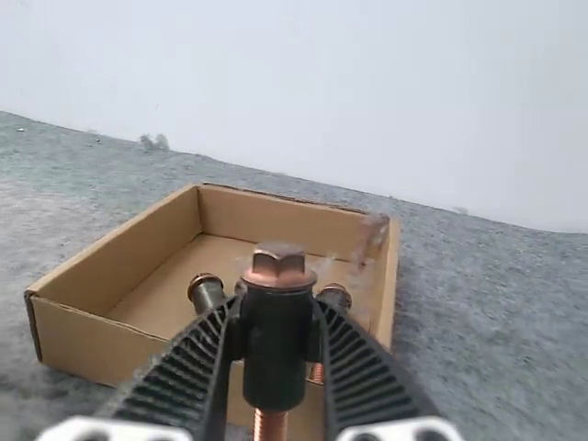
**Distance of the spot at pixel (x=105, y=115) from the lens? Use mm.**
565 millimeters.

**How far is it from the spot at pixel (x=446, y=123) over to the spot at pixel (x=251, y=344)? Use mm.**
391 millimeters.

**Order the spot at pixel (x=446, y=123) and the spot at pixel (x=251, y=344) by distance to the camera: which is closest?**
The spot at pixel (x=251, y=344).

**Distance of the spot at pixel (x=266, y=417) relative to the spot at pixel (x=512, y=103)? Use mm.**
407 millimeters.

**In the actual world, the spot at pixel (x=333, y=384) is how far from the spot at pixel (x=559, y=182)? Use mm.**
439 millimeters.

**Is the spot at pixel (x=266, y=417) further away from the camera than the spot at pixel (x=512, y=103)? True or false?**
False.

